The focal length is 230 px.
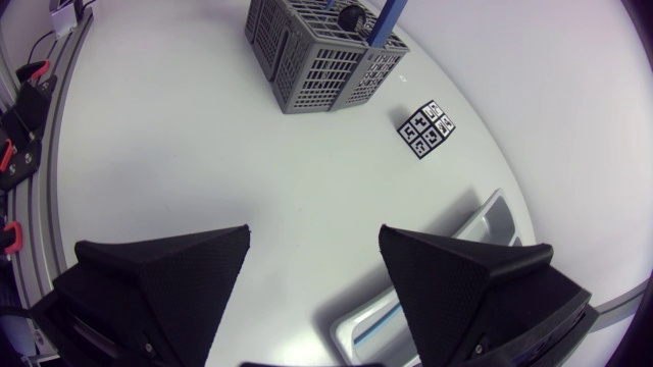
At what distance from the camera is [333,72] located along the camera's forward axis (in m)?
0.245

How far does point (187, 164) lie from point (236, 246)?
0.550 feet

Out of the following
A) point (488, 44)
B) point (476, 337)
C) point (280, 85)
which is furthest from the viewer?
point (488, 44)

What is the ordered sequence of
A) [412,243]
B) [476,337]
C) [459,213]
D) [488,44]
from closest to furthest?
[476,337]
[412,243]
[459,213]
[488,44]

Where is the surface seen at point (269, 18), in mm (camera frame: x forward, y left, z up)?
(256, 63, 204)

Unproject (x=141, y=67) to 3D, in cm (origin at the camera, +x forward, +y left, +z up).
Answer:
(24.0, 25.6, 15.2)

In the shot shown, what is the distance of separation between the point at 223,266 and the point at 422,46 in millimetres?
793

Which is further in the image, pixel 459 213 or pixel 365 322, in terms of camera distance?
pixel 459 213

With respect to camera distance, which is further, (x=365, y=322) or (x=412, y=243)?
(x=365, y=322)

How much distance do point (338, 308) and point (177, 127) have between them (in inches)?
10.21

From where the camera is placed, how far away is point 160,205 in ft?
0.609

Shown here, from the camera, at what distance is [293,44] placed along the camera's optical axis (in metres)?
0.224

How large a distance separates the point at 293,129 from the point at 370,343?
0.262m

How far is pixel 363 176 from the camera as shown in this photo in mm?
285

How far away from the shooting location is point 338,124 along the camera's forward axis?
1.019 feet

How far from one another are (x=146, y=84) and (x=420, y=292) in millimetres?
351

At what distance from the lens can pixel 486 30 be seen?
42.3cm

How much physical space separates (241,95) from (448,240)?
28.1 centimetres

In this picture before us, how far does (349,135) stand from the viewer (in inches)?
12.16

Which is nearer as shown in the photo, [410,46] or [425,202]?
[425,202]

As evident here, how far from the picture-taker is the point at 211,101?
257mm

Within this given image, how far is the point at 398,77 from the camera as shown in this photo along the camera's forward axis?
0.438 metres

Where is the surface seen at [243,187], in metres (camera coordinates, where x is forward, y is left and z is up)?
(0.226, 0.074, -0.015)
